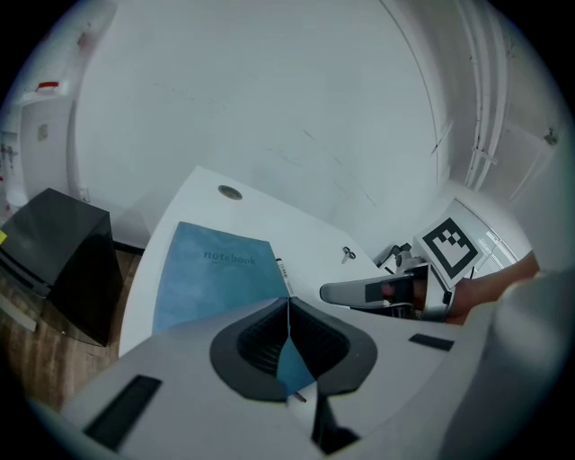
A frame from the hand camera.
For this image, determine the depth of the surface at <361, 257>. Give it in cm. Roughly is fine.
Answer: 63 cm.
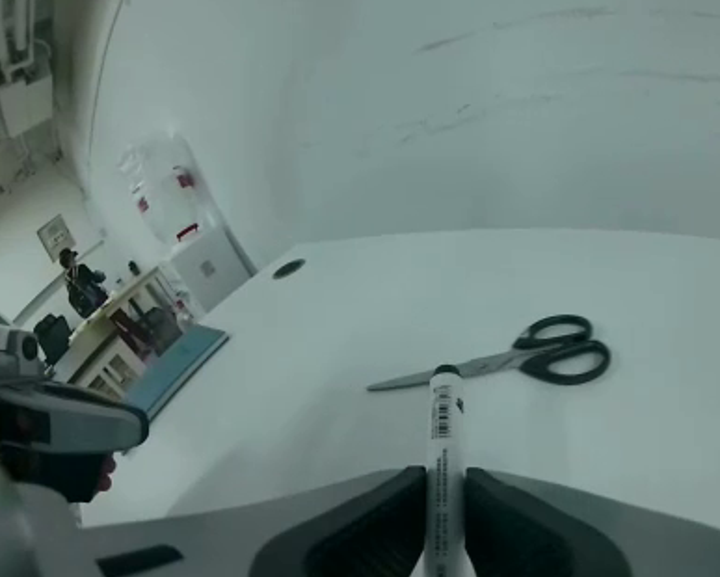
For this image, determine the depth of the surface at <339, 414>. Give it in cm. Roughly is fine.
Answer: 21 cm.
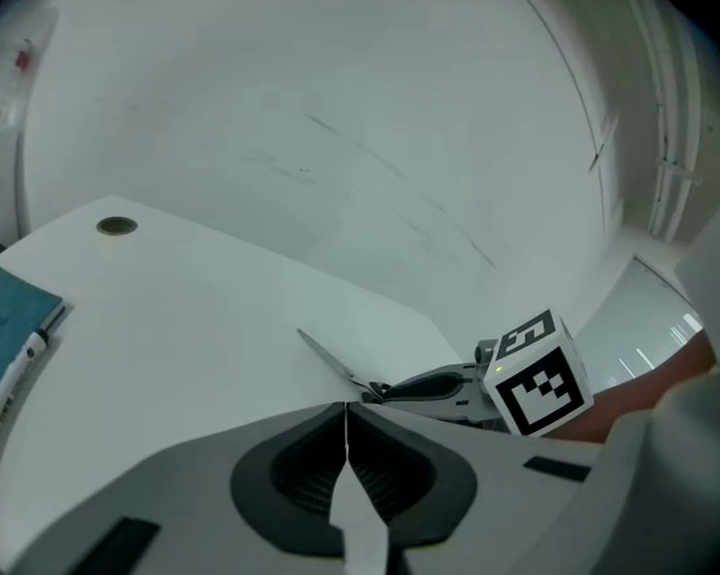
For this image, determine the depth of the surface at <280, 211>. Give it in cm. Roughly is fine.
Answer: 55 cm.
